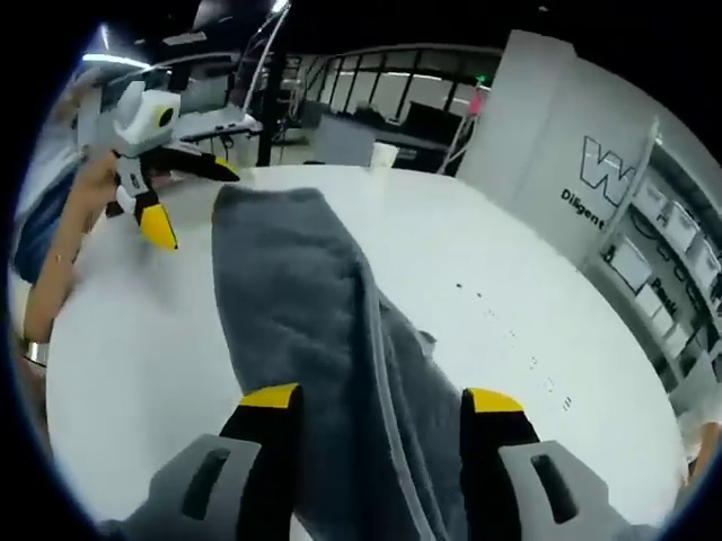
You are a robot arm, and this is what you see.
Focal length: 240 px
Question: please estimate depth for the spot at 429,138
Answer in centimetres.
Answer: 226.5 centimetres

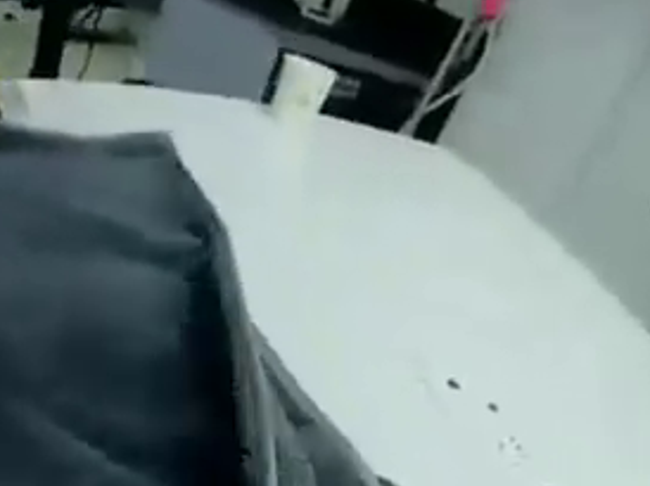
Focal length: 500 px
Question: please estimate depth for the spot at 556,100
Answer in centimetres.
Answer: 225.5 centimetres

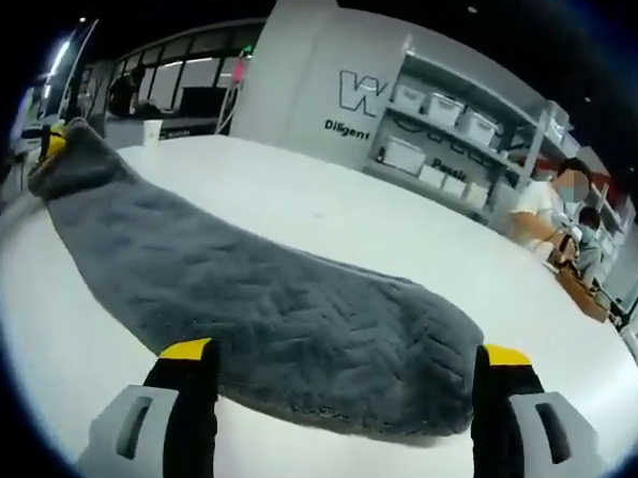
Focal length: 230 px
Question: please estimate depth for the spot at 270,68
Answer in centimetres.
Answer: 201.9 centimetres

